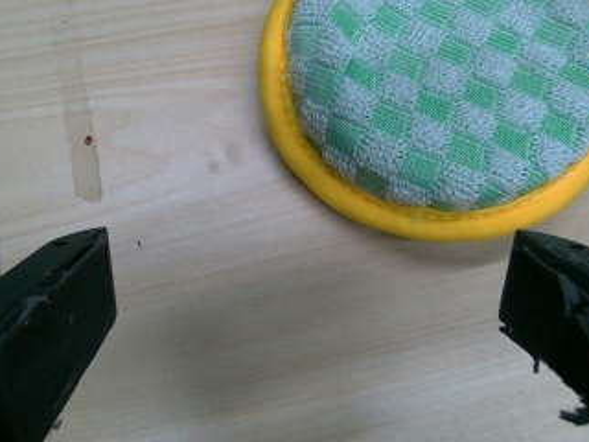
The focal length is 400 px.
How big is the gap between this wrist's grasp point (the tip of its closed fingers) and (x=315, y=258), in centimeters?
2.5

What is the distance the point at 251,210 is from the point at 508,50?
0.323ft

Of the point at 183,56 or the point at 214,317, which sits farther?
the point at 183,56

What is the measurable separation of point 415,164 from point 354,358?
0.06 meters

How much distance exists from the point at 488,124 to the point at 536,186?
0.03 meters

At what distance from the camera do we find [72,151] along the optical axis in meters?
0.14

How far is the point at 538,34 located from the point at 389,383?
0.12 m

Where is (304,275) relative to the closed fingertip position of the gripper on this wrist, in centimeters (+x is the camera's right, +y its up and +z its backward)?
(0.1, -1.1, -2.2)

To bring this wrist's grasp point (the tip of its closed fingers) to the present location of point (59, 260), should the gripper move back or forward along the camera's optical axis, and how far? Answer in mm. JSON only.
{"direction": "back", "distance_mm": 44}

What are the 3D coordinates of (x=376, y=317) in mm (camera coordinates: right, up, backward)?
(27, -32, -135)

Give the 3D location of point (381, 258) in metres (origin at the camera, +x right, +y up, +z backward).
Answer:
(0.030, -0.013, -0.140)

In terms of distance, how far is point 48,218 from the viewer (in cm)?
13.2

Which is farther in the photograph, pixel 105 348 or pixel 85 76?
pixel 85 76

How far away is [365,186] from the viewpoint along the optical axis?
12.9cm

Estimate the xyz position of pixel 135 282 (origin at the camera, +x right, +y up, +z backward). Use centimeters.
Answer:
(-5.3, -2.1, -13.0)

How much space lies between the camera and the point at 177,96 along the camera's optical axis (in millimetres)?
147

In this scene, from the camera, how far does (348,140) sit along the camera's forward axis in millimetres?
120

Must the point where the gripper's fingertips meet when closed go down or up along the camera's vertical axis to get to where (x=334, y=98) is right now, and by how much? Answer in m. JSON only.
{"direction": "up", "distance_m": 0.044}

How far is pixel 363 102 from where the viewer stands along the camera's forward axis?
12.0 cm

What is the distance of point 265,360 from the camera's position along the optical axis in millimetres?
128

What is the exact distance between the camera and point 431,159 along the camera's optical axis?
0.12 m

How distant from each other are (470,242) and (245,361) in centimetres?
8.2

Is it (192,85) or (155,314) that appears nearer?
(155,314)

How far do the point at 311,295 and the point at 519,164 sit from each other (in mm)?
75

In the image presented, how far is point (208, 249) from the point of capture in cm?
13.5
